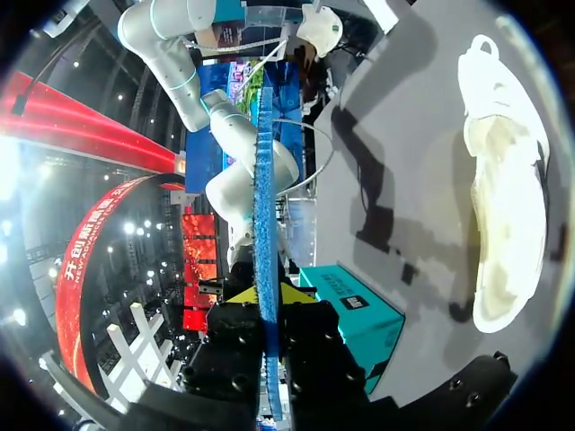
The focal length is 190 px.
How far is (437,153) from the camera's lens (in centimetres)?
21.4

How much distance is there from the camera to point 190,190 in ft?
6.854

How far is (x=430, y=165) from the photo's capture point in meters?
0.235

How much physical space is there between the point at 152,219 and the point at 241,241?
6.135 metres

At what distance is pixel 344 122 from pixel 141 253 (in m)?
5.966

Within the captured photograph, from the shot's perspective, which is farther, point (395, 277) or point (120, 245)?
point (120, 245)

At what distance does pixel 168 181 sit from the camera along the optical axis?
5.342m

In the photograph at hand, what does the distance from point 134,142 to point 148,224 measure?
2.539 metres

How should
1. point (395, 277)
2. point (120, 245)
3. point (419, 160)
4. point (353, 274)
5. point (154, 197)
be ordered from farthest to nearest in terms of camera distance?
1. point (154, 197)
2. point (120, 245)
3. point (353, 274)
4. point (395, 277)
5. point (419, 160)

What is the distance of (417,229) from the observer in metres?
0.278

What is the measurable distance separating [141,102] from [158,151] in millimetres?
1711

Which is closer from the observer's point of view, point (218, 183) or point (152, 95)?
point (218, 183)

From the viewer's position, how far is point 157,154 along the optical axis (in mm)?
4568

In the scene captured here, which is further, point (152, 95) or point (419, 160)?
point (152, 95)

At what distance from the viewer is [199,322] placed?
5.747m

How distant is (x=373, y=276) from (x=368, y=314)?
12.3 centimetres

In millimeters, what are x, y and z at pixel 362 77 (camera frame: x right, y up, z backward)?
(222, 374, -383)

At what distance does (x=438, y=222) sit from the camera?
0.225 metres

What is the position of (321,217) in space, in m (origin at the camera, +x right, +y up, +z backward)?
(0.176, -0.012, -0.824)

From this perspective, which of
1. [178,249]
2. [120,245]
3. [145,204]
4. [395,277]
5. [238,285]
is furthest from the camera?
[178,249]

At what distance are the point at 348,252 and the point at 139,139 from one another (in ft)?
17.647

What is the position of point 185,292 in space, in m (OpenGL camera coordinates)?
(-3.551, -2.872, -6.020)

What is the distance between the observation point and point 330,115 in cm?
65.2
